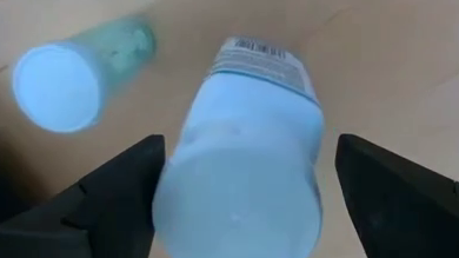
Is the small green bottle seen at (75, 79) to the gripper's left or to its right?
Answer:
left
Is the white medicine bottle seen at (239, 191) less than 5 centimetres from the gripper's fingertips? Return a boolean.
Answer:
true
